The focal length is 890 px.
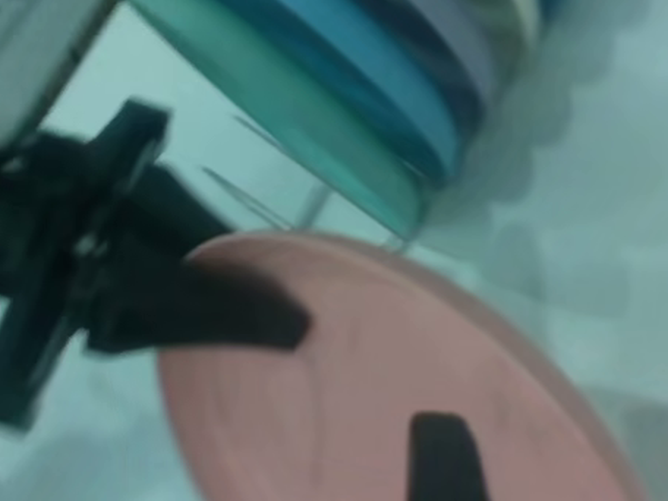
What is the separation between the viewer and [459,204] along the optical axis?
0.521m

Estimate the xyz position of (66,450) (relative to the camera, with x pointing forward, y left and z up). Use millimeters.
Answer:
(654, 198, -149)

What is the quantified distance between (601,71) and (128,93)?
1.546ft

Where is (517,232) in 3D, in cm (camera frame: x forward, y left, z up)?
(48.7, -9.9, 1.0)

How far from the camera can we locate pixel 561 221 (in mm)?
474

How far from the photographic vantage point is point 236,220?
25.34 inches

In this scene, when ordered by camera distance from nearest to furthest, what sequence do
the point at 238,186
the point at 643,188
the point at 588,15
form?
the point at 643,188
the point at 588,15
the point at 238,186

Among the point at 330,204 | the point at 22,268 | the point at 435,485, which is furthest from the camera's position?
the point at 330,204

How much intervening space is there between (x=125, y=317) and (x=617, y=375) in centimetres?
24.0

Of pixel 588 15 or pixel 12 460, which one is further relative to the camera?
pixel 12 460

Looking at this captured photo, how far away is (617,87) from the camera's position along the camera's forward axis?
1.595 feet

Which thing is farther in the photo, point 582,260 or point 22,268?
point 582,260

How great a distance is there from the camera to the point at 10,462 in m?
0.692

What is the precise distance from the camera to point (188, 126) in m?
0.736

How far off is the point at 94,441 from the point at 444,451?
57.1 cm

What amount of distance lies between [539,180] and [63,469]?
39.9 cm

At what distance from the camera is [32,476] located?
0.667 m

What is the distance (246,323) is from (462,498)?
0.213m

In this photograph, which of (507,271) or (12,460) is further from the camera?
(12,460)

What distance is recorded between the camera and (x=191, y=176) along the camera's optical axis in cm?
70.3

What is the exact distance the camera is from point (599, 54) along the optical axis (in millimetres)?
503

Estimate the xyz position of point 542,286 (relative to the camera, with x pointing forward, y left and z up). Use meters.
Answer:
(0.466, -0.107, -0.018)

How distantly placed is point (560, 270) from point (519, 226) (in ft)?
0.124
